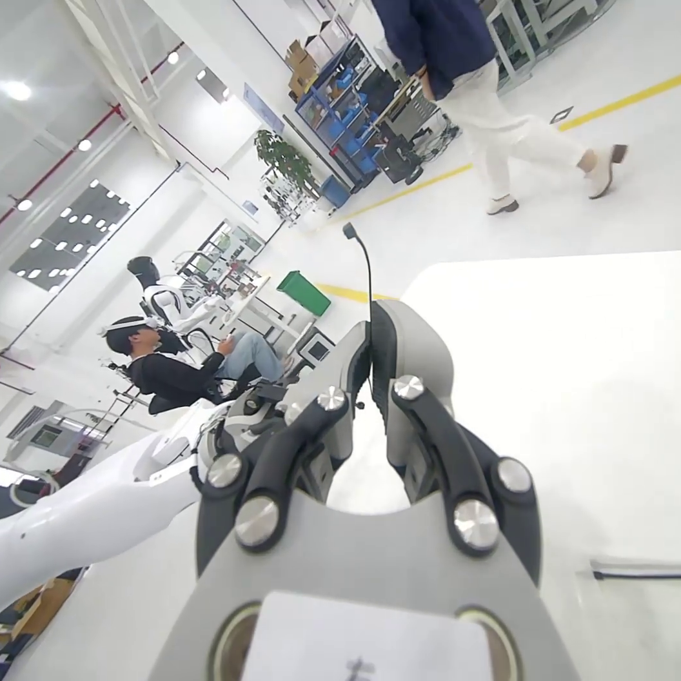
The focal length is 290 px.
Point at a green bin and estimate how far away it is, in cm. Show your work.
Location: (294, 284)
Edges: (285, 278), (324, 311)
Span in pixels = √((324 - 285)² + (311 - 278)²) = 51 px
Actual span ≈ 47.4 cm
Depth = focal length × actual span / span in pixels = 290 × 47.4 / 51 = 269.5 cm
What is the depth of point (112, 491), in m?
0.28
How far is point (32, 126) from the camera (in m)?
4.01
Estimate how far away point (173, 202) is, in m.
5.72
